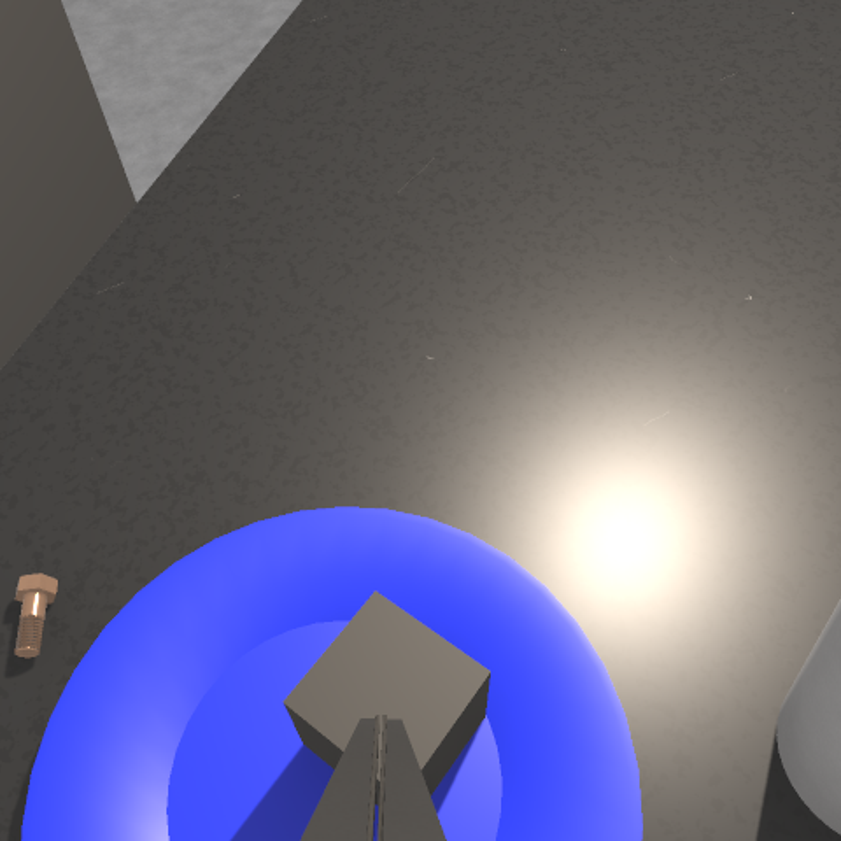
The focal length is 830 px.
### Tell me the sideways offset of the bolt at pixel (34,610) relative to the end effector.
left: 12.2 cm

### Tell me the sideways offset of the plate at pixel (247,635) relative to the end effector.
left: 4.8 cm

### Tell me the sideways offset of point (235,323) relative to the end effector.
left: 7.1 cm

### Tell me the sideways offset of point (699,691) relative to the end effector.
right: 10.0 cm

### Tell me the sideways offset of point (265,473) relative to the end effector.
left: 4.9 cm

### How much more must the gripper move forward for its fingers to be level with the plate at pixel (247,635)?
13.0 cm

